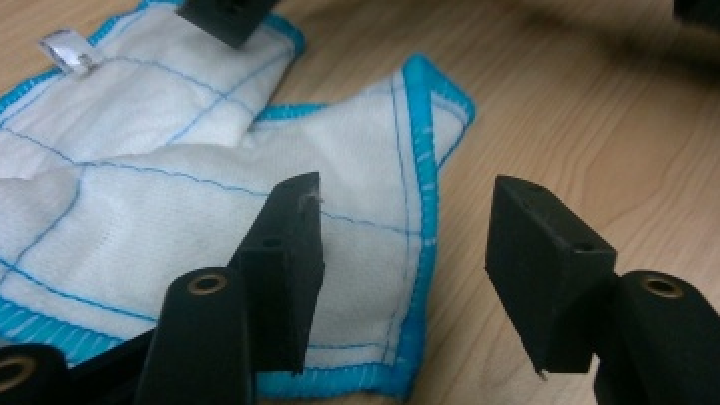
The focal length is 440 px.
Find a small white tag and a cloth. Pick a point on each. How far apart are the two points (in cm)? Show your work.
Small white tag: at (75, 57), depth ≈ 17.4 cm
Cloth: at (115, 171), depth ≈ 13.4 cm
Offset in the image plane ≈ 6.3 cm
Depth offset = 17.4 − 13.4 = 4.0 cm
Distance = √(offset in the image plane² + depth offset²) = √(6.3² + 4.0²) = 7.5 cm
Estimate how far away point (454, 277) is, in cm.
13.2
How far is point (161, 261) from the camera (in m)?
0.119
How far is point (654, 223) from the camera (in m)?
0.138
